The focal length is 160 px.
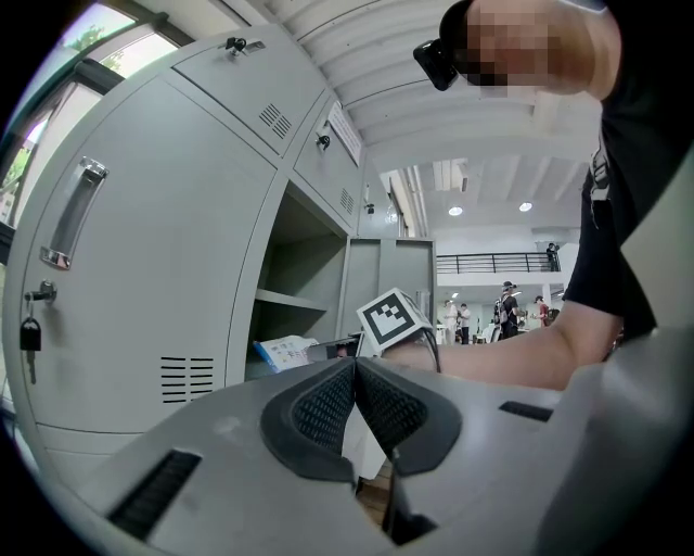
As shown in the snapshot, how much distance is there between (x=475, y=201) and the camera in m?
4.55

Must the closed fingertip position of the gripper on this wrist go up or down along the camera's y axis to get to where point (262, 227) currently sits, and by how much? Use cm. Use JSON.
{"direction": "up", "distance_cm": 13.3}

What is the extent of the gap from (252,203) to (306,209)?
15.8cm

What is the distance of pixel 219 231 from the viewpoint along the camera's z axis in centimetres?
17.7

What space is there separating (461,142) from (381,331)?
184.2 cm

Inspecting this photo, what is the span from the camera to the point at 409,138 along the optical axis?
1.34 meters

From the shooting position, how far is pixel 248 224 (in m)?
0.21

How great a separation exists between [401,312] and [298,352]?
0.614ft

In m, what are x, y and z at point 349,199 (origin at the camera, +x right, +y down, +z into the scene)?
(0.003, -0.250, 0.494)

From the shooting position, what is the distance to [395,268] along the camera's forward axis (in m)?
0.43

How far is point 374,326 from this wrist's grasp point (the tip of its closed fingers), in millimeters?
96

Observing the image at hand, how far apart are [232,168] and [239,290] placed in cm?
17.7

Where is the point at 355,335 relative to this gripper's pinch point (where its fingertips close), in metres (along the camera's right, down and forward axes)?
(0.001, 0.026, 0.108)

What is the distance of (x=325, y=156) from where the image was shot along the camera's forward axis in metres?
0.38

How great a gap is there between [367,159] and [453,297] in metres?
6.49

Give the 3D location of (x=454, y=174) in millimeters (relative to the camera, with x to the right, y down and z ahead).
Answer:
(3242, -3163, 4011)

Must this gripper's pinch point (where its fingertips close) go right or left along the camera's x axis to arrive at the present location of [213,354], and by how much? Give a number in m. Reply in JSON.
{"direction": "left", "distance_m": 0.182}

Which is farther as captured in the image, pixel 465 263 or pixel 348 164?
pixel 465 263

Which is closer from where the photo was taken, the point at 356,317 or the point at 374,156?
the point at 356,317

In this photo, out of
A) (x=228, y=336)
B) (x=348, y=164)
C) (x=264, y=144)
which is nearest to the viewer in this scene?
(x=228, y=336)

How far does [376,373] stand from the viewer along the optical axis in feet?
0.28

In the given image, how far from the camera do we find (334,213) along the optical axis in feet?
1.37

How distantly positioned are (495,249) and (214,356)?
24.493 ft

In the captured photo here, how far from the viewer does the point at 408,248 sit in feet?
1.47

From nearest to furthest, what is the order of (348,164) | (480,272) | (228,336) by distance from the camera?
(228,336) < (348,164) < (480,272)

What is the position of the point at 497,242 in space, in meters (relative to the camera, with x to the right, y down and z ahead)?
(5.638, -1.326, 4.910)

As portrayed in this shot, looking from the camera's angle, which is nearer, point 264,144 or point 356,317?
point 264,144
